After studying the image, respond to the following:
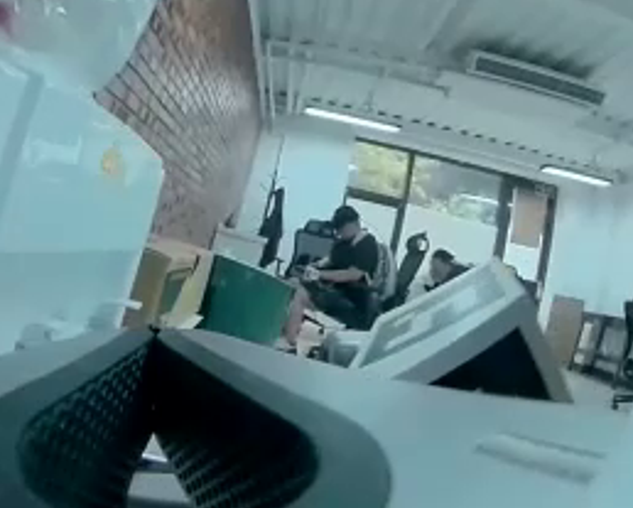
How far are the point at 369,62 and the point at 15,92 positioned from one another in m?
3.950

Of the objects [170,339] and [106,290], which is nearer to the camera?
[170,339]

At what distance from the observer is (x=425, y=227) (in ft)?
17.130

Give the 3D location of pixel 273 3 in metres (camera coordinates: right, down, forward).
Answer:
(-0.226, -2.241, 2.947)

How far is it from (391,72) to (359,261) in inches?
77.60

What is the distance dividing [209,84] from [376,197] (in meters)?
3.451

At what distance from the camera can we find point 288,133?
4630 millimetres

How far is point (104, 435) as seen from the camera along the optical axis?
0.269 feet

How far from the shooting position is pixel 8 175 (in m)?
0.129

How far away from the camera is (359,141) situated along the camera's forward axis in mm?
4960

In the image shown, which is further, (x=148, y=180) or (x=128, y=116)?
(x=128, y=116)

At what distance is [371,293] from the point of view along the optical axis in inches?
116.33

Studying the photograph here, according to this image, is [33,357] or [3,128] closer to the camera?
[33,357]

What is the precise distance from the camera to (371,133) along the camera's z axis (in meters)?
4.923

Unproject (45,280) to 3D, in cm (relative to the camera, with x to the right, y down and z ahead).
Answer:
(-16.1, 2.6, 19.0)

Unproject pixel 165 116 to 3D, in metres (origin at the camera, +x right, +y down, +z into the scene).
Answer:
(-0.594, -0.562, 1.371)

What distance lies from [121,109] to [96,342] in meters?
1.123

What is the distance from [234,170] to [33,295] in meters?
3.562

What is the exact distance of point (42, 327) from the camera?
19.9 centimetres

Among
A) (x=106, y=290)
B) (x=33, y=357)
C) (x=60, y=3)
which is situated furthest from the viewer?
(x=106, y=290)

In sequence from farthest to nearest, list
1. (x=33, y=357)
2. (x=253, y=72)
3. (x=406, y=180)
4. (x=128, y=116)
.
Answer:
(x=406, y=180), (x=253, y=72), (x=128, y=116), (x=33, y=357)

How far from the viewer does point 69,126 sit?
165 mm

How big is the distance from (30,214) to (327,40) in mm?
3968
